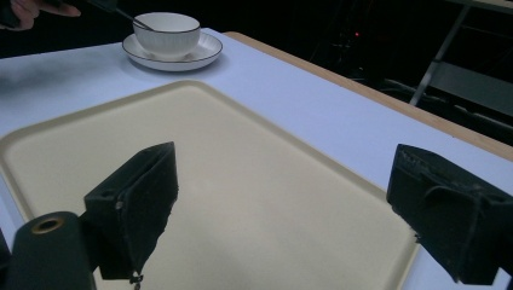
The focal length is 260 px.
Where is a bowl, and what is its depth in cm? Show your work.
Pixel: (169, 41)
Endpoints: (136, 35), (199, 35)
Size in pixels = 199 - 136 = 63 px
Physical size: about 10.3 cm
Depth = focal length * physical size / size in pixels = 260 * 10.3 / 63 = 42.5 cm
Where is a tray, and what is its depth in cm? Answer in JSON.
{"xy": [282, 224], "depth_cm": 24.6}
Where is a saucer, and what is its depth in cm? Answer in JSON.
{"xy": [206, 52], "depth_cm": 50.9}
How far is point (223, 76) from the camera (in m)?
0.471
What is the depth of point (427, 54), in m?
1.702
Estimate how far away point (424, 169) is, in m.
0.078
